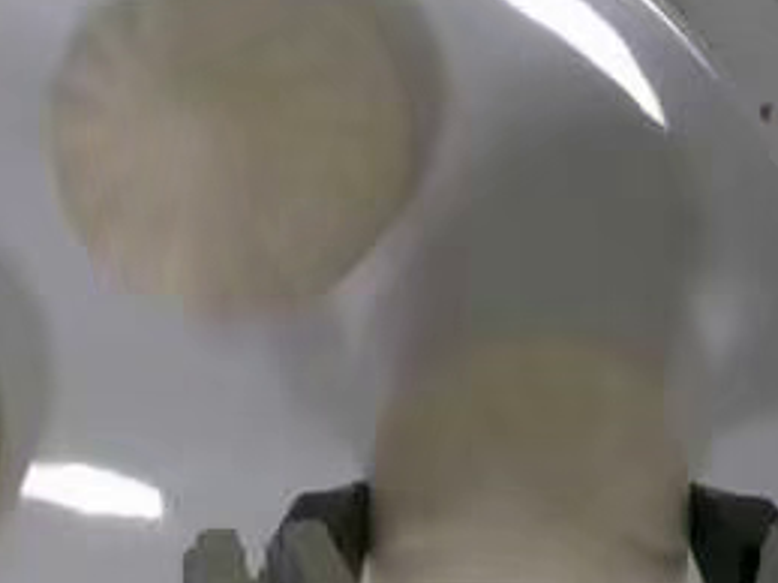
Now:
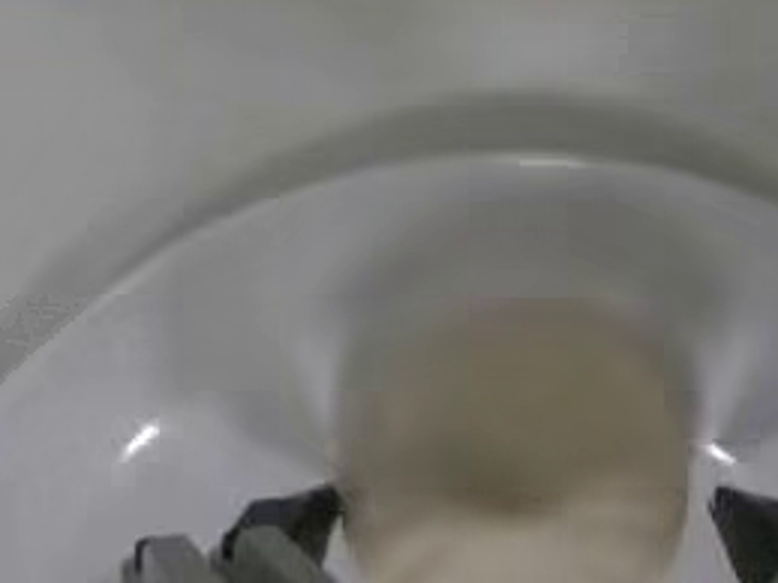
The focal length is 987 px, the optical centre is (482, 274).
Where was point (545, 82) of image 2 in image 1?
out of view
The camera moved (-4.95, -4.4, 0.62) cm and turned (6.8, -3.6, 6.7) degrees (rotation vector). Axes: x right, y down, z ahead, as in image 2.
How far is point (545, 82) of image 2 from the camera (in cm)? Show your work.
Match in image 1: out of view, so can't triangulate
Depth ≈ 26.2 cm
